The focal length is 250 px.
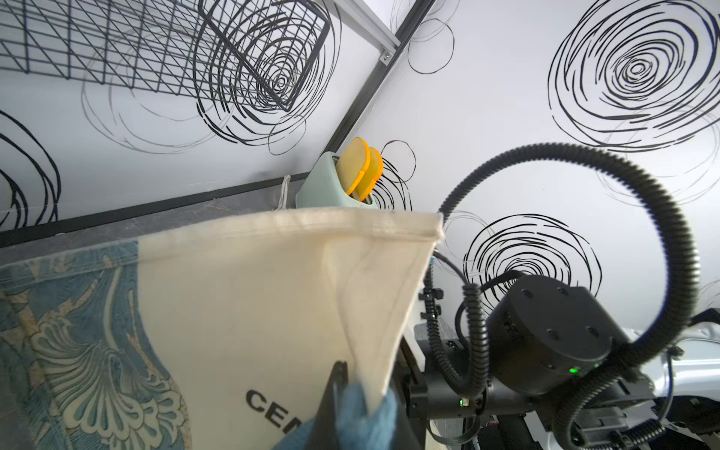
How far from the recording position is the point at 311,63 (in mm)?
523

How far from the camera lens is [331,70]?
0.583m

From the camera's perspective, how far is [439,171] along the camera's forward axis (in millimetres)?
724

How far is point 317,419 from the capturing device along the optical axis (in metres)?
0.065

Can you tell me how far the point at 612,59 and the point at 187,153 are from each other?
0.862 metres

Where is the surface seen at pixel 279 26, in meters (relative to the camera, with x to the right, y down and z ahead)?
(-0.129, -0.309, 0.414)

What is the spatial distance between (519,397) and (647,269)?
26.32 inches

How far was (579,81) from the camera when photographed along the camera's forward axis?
54.8 cm

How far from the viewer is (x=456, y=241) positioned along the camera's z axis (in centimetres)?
75.6

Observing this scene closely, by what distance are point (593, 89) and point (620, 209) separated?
0.261m

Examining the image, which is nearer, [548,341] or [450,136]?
[548,341]

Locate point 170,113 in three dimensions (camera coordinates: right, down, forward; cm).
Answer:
(-28.6, -16.4, 38.3)

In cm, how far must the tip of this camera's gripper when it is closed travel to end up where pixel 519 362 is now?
12.8

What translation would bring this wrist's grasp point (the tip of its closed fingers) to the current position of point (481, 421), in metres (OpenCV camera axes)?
(0.103, 0.101, 0.115)

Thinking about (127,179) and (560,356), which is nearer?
(560,356)

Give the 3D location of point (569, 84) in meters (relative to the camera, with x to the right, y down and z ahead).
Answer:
(0.469, -0.297, 0.557)

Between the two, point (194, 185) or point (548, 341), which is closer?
point (548, 341)

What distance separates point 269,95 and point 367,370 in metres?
0.543

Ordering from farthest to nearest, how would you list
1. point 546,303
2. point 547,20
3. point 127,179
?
1. point 547,20
2. point 127,179
3. point 546,303

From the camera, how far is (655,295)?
594mm

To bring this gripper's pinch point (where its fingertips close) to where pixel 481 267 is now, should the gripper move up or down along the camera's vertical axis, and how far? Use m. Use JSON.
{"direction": "down", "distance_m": 0.062}

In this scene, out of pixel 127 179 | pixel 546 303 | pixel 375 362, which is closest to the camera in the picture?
pixel 375 362

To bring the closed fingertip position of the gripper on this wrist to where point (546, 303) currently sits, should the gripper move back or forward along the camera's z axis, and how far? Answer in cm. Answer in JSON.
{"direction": "forward", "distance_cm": 7.1}

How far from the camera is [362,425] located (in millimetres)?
65

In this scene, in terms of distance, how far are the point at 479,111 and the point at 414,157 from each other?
196 mm

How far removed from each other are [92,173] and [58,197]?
0.049 m

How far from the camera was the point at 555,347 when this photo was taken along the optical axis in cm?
14.6
